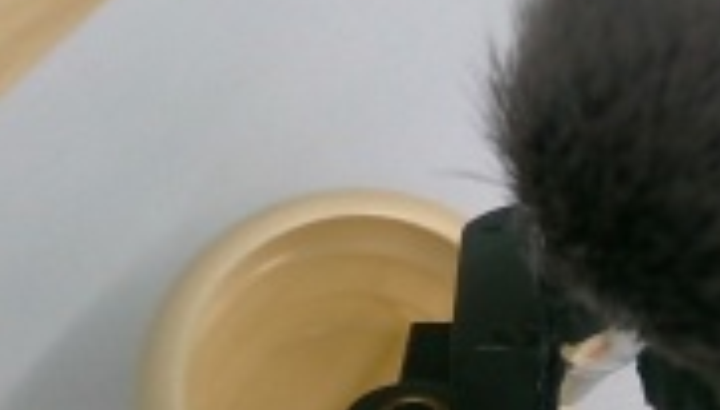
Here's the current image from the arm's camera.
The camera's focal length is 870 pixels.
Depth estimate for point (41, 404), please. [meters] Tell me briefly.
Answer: In camera coordinates, point (41, 404) has a depth of 0.290 m.
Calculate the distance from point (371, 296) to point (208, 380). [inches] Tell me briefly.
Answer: The straight-line distance between point (371, 296) and point (208, 380) is 2.3 in.
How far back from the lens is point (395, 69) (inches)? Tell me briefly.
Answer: Measured from the camera, point (395, 69) is 13.8 in away.
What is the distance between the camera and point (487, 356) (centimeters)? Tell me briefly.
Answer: Seen from the camera, point (487, 356) lies at a depth of 8.2 cm.
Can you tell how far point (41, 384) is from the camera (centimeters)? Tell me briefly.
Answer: The camera sees point (41, 384) at a depth of 29.2 cm.
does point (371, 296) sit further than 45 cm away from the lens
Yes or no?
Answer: No.
